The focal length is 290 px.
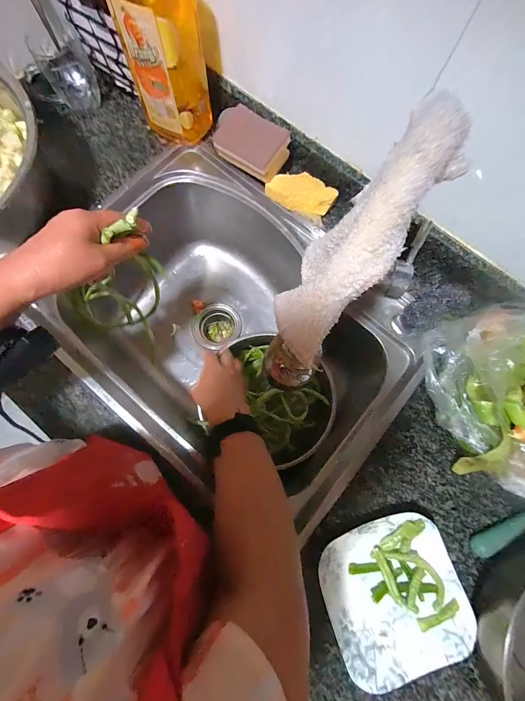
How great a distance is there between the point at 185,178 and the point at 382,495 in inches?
23.17

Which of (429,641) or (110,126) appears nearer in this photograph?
(429,641)

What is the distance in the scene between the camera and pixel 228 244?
2.151 feet

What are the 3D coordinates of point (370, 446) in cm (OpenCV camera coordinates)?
(15.0, 13.3, 39.8)

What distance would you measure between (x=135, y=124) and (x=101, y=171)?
0.389 ft

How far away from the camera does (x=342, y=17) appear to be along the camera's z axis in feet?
1.56

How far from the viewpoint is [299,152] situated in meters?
0.47

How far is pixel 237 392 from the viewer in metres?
0.45

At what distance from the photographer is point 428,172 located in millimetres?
163

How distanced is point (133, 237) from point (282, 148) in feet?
0.92

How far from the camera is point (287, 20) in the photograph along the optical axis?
0.47 meters

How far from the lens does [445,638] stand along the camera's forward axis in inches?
13.00

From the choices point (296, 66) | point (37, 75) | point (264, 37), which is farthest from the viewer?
point (296, 66)

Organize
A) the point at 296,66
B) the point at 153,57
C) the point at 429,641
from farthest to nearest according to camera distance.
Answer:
the point at 296,66, the point at 153,57, the point at 429,641

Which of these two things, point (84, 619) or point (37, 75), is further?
point (37, 75)

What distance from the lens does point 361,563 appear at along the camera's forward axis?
35.7 centimetres

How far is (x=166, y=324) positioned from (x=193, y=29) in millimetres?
468

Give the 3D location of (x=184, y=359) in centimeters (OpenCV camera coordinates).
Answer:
(-16.8, 2.0, 61.7)

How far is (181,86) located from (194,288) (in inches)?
13.46

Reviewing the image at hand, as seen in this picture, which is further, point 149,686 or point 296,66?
point 296,66

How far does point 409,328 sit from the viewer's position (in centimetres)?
44.5

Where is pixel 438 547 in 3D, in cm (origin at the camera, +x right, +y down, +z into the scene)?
(21.5, 24.2, 35.2)

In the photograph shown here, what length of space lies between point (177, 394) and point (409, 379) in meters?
0.43
